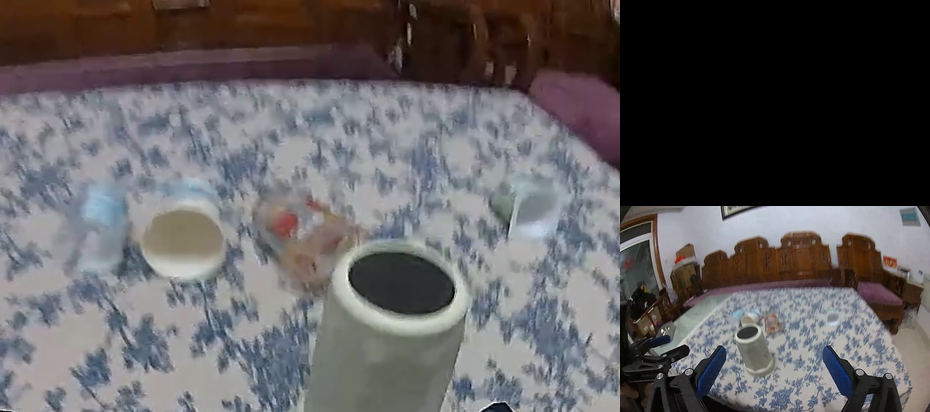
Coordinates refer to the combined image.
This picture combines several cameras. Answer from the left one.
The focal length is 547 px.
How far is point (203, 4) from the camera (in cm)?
138.0
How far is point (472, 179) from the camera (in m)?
0.627
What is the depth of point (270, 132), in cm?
71.2
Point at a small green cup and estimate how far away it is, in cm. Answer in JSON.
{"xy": [526, 203], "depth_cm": 50.5}
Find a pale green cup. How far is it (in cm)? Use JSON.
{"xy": [380, 367], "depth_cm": 24.6}
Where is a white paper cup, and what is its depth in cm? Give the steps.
Position in the image: (182, 238)
Endpoints: (154, 272), (218, 212)
Apparent size = sqrt((218 - 154)^2 + (272 - 212)^2) = 88 px
Real size: about 7.6 cm
Depth = focal length * real size / apparent size = 547 * 7.6 / 88 = 47.2 cm
